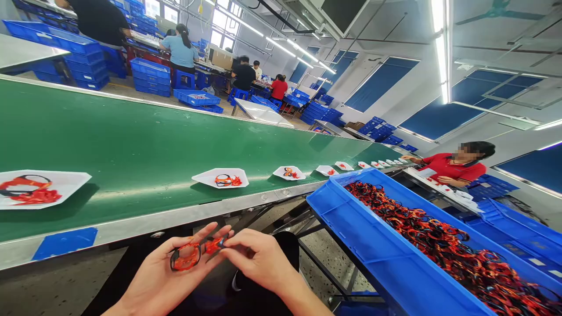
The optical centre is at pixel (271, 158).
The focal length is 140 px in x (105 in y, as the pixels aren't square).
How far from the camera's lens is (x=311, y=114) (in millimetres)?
4472

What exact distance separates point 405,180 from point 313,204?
69.90 inches

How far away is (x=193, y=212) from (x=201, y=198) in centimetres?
5.0

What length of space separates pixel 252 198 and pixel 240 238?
0.137 metres

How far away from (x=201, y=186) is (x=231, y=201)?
0.321ft

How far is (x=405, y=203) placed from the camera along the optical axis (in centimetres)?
55.1

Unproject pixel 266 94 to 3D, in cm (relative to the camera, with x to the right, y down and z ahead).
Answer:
(-19.3, -300.5, 484.8)

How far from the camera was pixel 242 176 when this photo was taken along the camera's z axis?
1.294 ft

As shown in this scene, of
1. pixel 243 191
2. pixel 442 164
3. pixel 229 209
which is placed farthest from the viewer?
pixel 442 164

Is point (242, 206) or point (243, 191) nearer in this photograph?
point (242, 206)

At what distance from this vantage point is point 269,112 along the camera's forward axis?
539.0 centimetres

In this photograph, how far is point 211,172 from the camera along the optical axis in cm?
34.6

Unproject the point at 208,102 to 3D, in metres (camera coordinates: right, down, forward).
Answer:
(-1.087, -1.280, 2.327)

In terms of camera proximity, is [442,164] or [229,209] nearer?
[229,209]

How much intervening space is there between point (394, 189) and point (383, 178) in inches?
2.74

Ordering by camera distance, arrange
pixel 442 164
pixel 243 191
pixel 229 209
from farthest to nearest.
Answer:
pixel 442 164, pixel 243 191, pixel 229 209

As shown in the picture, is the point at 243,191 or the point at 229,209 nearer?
the point at 229,209

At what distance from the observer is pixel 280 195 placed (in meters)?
0.405

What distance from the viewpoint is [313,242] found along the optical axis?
3.547ft

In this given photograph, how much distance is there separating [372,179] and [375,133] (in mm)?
6928

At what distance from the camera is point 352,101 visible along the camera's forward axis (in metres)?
7.216

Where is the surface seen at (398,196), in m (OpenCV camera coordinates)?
(0.517, 0.205, 0.563)

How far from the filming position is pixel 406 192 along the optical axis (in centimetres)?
54.5
